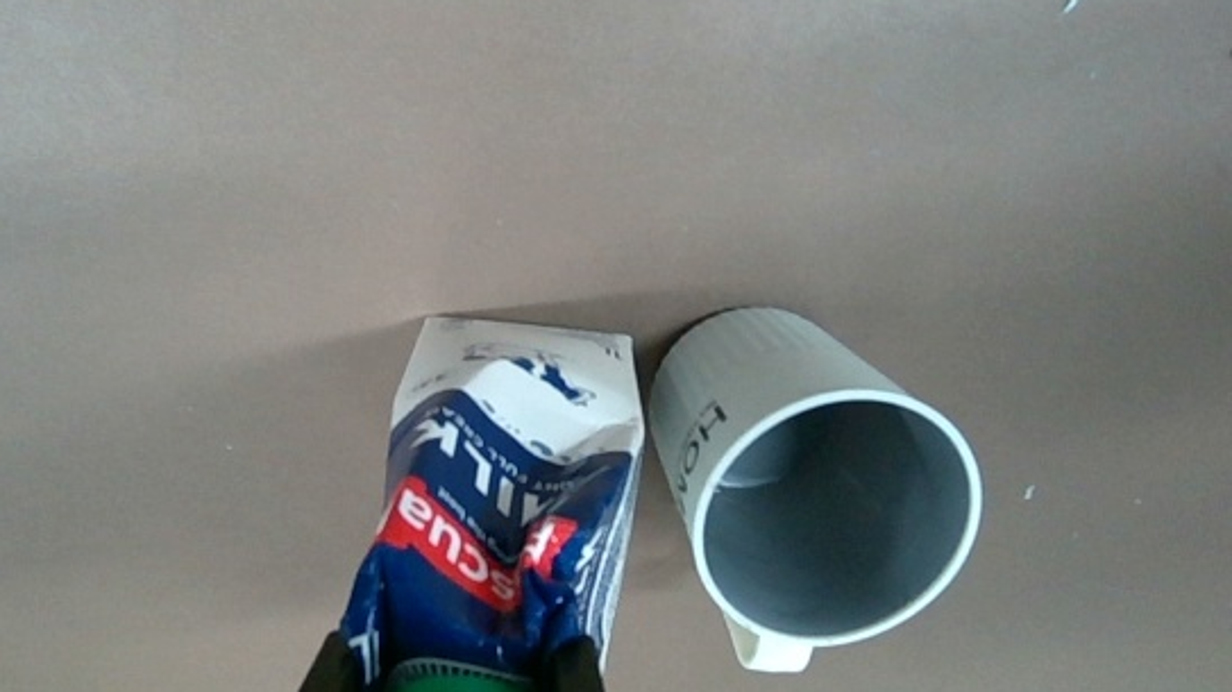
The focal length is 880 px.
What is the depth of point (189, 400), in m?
0.335
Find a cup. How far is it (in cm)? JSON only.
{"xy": [829, 507], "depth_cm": 31.3}
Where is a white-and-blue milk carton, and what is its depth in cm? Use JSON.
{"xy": [502, 511], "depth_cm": 17.5}
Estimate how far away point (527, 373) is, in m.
0.232
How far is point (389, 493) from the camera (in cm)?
17.3
